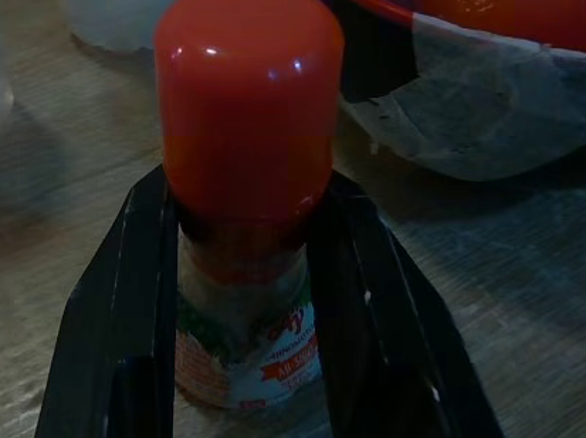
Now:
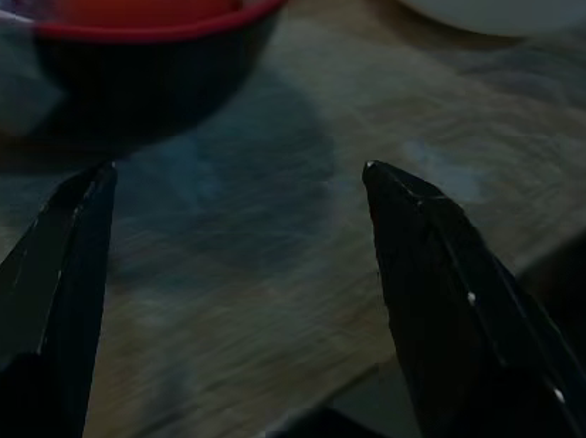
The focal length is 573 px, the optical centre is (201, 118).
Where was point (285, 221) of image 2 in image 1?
out of view
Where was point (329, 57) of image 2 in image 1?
out of view
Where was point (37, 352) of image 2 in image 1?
on the gripper
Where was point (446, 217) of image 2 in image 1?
on the gripper
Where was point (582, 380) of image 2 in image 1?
on the gripper
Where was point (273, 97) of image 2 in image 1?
out of view
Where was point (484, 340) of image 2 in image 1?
on the gripper
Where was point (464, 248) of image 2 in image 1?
on the gripper
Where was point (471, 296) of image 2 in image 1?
on the gripper
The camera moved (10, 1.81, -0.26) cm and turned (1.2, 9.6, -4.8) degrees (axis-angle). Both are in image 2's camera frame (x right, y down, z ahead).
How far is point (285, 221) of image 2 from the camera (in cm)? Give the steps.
Same point in image 1: out of view, so can't triangulate
Estimated depth ≈ 19.1 cm
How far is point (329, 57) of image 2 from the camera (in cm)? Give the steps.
Same point in image 1: out of view, so can't triangulate
Estimated depth ≈ 26.5 cm
